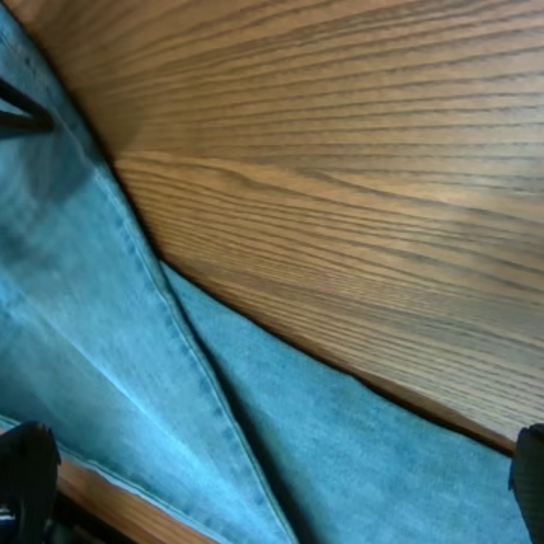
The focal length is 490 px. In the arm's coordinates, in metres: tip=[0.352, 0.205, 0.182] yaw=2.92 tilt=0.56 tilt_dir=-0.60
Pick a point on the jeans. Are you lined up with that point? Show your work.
Jeans: at (32, 315)
Going straight down, the gripper lands at: (470, 266)
Error right in the image: about -0.391 m
Error up in the image: about -0.095 m
Image right, in the arm's axes = (cos(yaw), sin(yaw)) = (cos(2.92), sin(2.92)) = (-0.976, 0.220)
Image up, in the arm's axes = (-sin(yaw), cos(yaw)) = (-0.220, -0.976)
Move = error right * image right + error up * image up = -0.391 * (-0.976, 0.220) + (-0.095) * (-0.220, -0.976) = (0.403, 0.007) m
Goal = tip + move = (0.352, 0.205) + (0.403, 0.007) = (0.755, 0.212) m
Length of the move = sqrt(0.403^2 + 0.007^2) = 0.403 m
Lined up (within 0.02 m)? 0.403 >= 0.02, so no
